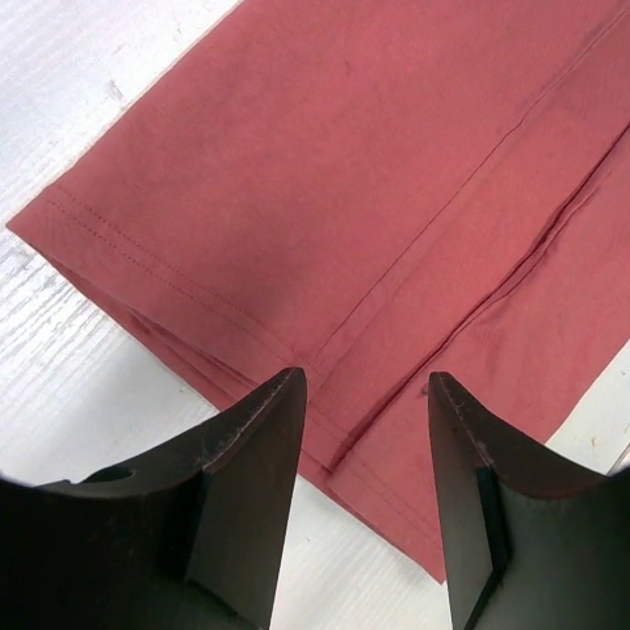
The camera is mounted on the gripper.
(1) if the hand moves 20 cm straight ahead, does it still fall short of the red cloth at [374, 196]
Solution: no
